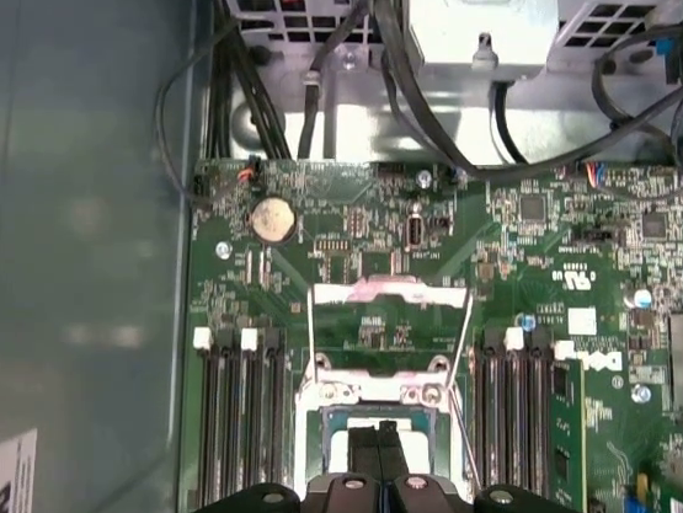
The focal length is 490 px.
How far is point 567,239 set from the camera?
0.230 m

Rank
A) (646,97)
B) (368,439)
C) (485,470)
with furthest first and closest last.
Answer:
(646,97) > (485,470) > (368,439)

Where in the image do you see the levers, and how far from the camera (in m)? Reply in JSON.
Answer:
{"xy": [310, 346], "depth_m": 0.221}

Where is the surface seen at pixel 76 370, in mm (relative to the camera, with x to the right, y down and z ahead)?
(-78, 34, 145)

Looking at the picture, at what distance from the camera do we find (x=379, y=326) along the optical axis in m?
0.228

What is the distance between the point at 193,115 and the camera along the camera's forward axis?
0.240 meters

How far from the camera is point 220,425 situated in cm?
22.4

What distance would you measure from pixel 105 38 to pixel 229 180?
88 millimetres

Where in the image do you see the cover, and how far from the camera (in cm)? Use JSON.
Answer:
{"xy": [388, 286], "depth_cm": 23.0}

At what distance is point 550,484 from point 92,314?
0.654 ft

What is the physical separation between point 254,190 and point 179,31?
3.10 inches

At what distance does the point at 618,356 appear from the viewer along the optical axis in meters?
0.225

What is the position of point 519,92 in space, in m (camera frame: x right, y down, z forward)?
(0.093, -0.085, 0.250)

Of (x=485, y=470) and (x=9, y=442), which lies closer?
(x=9, y=442)

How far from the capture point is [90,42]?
150mm

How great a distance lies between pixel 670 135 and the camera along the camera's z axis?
22.6 centimetres

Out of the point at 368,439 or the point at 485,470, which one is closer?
the point at 368,439

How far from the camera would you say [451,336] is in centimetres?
22.7

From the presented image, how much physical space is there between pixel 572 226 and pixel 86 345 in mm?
209
